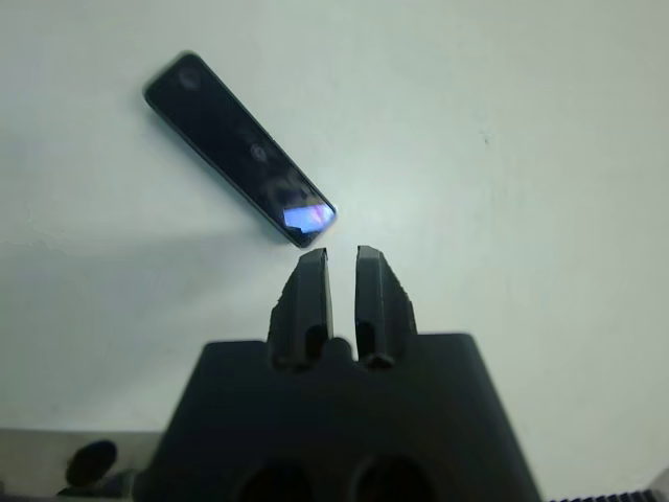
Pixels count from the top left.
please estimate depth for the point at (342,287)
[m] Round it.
0.19 metres.
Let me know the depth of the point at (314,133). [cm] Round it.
16 centimetres.
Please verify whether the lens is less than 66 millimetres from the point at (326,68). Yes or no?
No.
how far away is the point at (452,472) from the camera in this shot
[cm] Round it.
4 centimetres.
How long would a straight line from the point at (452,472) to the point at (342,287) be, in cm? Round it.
14 centimetres.
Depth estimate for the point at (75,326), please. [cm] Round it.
13 centimetres.
